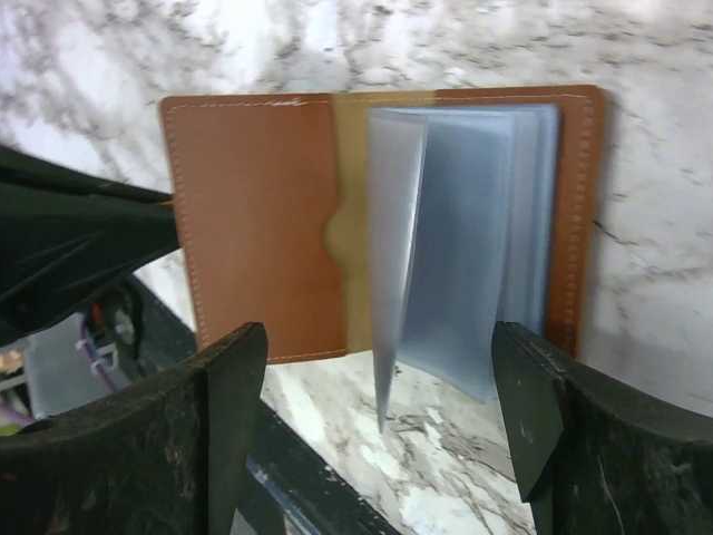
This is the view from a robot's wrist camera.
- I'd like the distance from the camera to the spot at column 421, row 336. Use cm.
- Roughly 16.7 centimeters from the viewpoint.
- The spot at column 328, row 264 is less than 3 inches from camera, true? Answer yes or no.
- No.
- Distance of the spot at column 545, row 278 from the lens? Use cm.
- It's 14.4 centimeters away.
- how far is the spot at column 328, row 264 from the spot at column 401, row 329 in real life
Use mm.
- About 43 millimeters, straight-line.
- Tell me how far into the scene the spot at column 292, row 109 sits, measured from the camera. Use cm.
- Close to 17.1 centimeters.
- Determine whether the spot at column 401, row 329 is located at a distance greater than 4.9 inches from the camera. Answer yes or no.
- Yes.
